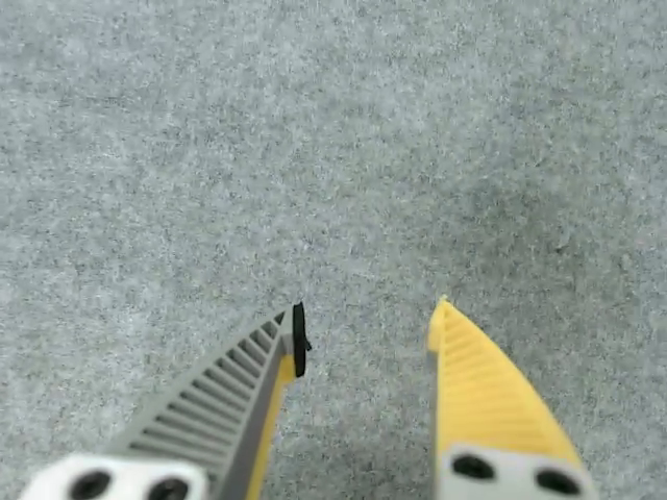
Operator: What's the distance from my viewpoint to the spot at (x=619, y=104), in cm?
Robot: approx. 29.9 centimeters
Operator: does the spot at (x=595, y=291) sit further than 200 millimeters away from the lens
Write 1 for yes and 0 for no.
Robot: 1
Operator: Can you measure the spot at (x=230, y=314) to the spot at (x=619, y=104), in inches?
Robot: approx. 10.7 inches
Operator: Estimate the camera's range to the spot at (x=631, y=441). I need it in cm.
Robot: approx. 30.2 centimeters
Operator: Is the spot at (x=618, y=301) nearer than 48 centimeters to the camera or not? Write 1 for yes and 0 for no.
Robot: 1
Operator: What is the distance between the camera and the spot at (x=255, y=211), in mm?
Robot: approx. 272 millimeters
